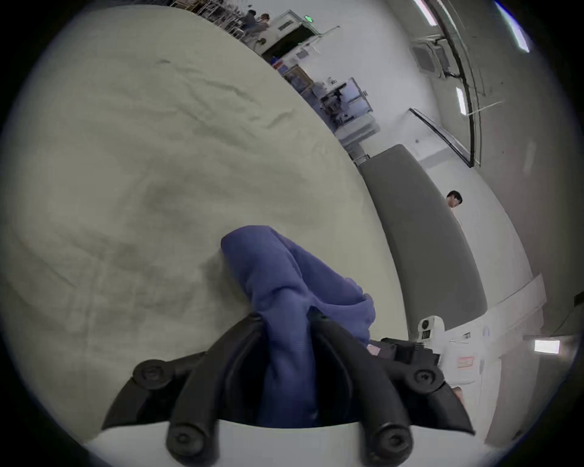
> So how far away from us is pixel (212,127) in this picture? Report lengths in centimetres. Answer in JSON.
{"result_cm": 16.3}
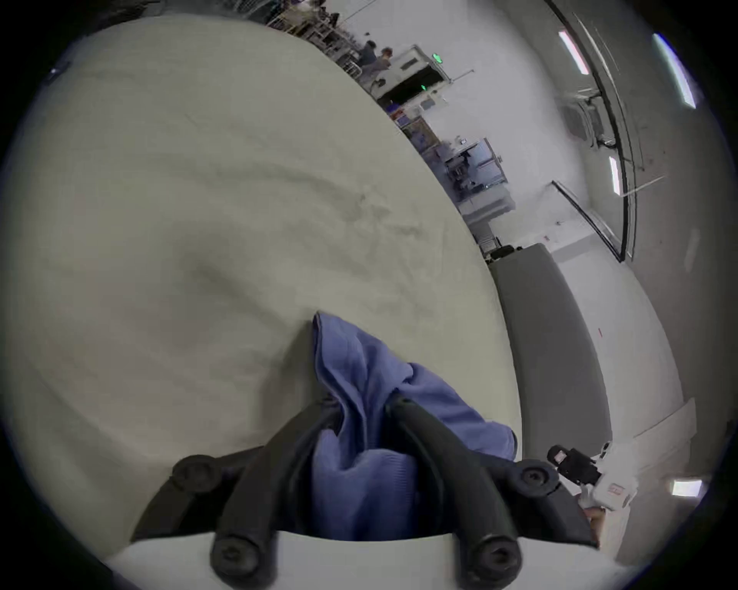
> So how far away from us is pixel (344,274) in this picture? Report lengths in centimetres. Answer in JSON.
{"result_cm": 20.0}
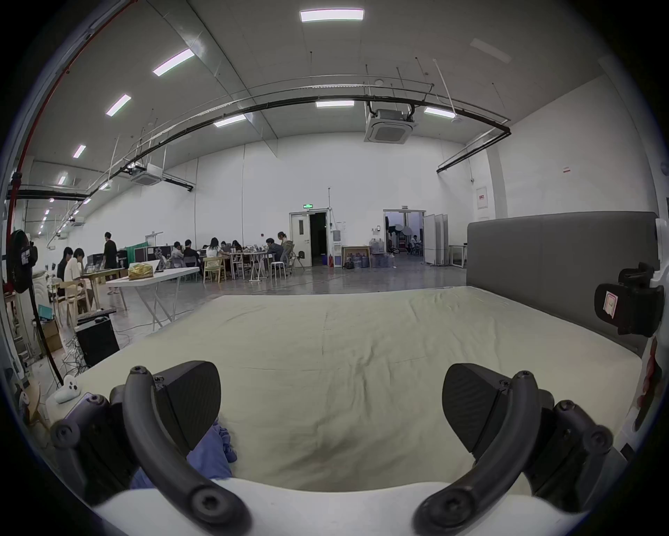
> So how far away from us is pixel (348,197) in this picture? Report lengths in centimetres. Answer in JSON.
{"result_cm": 720.0}
